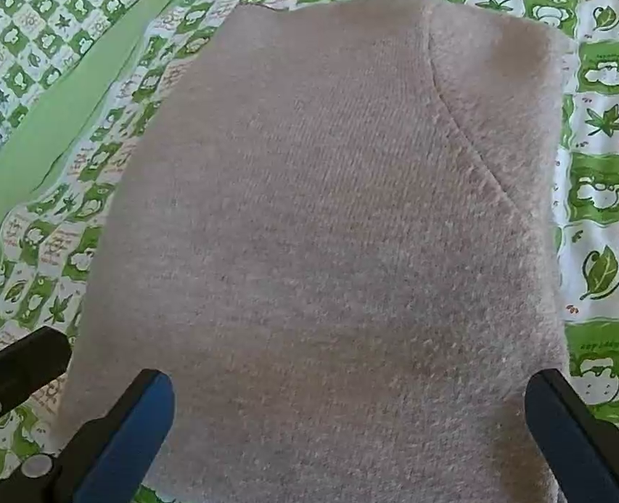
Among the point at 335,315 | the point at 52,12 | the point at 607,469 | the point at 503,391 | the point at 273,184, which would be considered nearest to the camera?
the point at 607,469

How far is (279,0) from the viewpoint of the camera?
1.235 feet

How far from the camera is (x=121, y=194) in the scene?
219 mm

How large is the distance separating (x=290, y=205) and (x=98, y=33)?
0.60 meters

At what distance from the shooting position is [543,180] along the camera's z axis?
0.14m

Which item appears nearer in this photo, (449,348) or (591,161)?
(449,348)

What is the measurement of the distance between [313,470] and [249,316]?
60 mm

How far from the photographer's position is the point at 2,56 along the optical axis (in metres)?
0.51

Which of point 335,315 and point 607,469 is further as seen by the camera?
point 335,315

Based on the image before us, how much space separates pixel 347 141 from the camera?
0.18 m

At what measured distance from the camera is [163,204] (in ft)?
0.64

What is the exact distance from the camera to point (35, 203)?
385 mm

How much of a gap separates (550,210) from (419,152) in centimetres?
5.3

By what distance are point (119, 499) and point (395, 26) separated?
23.5 cm

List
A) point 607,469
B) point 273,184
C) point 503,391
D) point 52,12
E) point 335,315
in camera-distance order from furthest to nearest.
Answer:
point 52,12 → point 273,184 → point 335,315 → point 503,391 → point 607,469

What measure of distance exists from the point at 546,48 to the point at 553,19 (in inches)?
3.98

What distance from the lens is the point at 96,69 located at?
20.31 inches

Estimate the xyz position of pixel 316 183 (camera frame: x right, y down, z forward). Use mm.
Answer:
(3, -26, 172)

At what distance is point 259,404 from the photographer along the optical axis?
14.7 cm

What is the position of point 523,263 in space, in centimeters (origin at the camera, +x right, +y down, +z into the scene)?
(6.7, 0.4, 13.0)

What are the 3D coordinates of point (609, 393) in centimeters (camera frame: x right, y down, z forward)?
(11.2, 5.4, 13.5)

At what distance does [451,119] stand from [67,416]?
0.23 metres

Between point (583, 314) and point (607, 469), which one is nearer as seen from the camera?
point (607, 469)
